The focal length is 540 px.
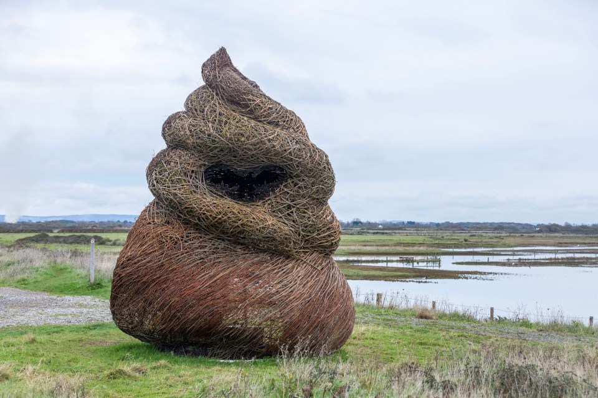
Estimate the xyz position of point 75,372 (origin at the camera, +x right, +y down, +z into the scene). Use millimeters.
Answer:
(-3253, 2525, 7902)

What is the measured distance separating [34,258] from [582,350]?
2788cm

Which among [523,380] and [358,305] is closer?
[523,380]

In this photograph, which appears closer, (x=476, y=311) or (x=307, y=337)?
(x=307, y=337)

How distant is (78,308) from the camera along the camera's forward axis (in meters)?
16.4

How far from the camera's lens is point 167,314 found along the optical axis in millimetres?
8539

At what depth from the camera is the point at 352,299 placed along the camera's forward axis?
9922 millimetres

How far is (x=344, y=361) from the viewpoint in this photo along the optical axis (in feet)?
30.7

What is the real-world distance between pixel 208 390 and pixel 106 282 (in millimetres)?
17119

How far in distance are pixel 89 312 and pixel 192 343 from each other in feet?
25.8

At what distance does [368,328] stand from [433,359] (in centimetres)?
354

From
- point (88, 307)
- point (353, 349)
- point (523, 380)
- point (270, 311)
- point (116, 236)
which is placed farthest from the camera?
point (116, 236)

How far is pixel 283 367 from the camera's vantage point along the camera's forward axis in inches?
280

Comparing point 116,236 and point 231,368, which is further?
point 116,236

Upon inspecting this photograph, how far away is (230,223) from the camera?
8578mm

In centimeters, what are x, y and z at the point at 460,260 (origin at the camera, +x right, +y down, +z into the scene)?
(1556, 594, 5238)

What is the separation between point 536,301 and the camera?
27000 millimetres

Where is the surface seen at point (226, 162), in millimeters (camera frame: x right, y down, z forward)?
(-1252, -634, 9383)

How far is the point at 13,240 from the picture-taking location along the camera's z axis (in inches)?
2381

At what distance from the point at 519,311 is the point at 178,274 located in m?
17.4

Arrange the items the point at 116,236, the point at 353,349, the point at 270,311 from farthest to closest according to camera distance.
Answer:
1. the point at 116,236
2. the point at 353,349
3. the point at 270,311

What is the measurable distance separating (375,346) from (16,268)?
21.0m

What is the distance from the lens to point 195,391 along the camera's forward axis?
20.8 feet
